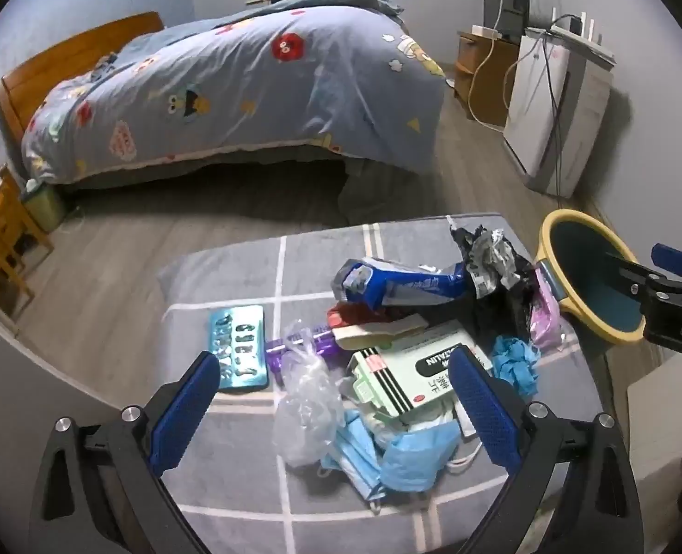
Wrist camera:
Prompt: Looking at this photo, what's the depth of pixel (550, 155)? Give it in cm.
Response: 72.3cm

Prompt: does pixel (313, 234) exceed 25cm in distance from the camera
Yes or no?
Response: yes

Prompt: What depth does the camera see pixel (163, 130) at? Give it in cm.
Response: 63.7cm

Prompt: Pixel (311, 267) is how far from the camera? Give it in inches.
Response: 14.2in

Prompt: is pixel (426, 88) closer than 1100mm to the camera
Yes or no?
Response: yes

